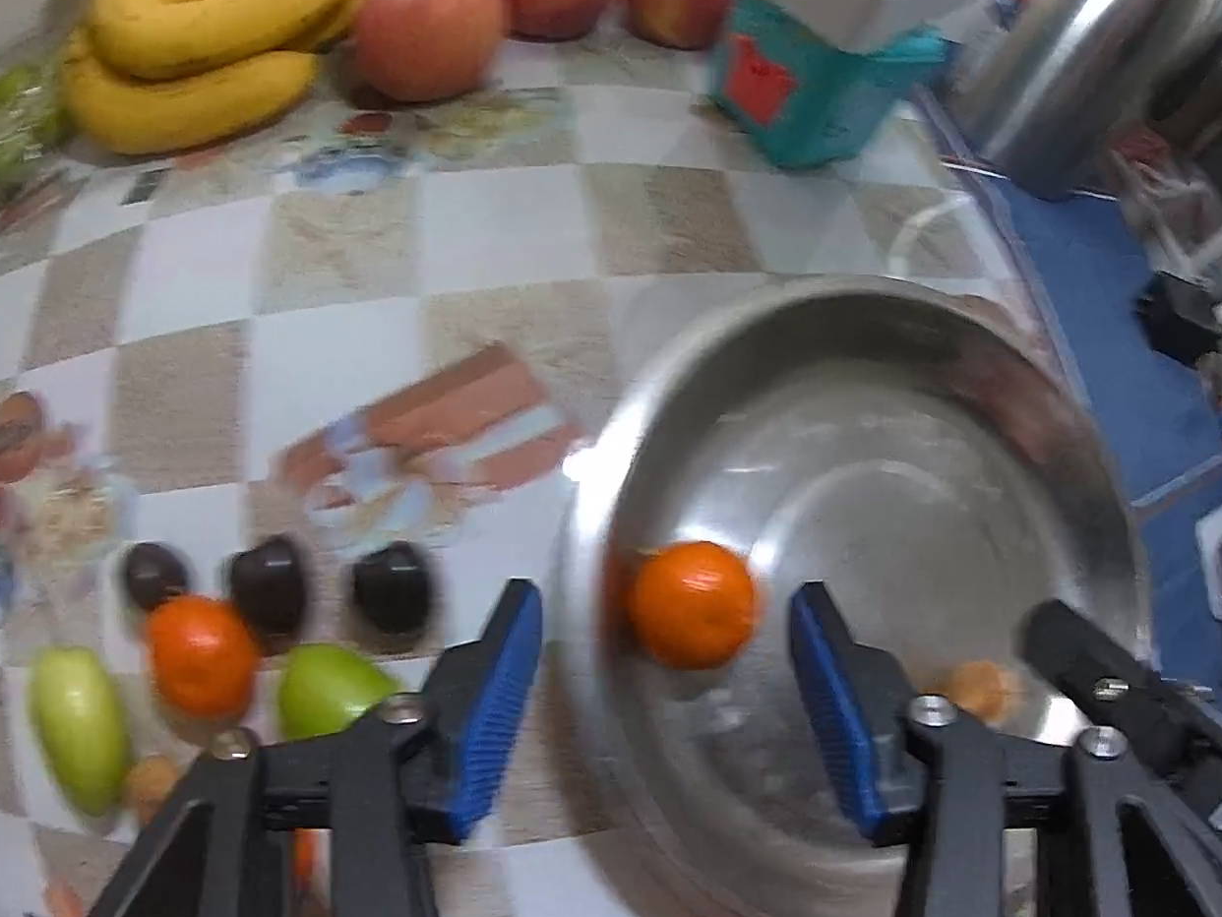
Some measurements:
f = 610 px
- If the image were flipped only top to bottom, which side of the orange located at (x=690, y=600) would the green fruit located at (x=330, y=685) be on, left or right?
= left
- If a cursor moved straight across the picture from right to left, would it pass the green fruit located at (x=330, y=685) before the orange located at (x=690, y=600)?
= no
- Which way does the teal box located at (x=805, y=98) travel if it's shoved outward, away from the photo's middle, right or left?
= right
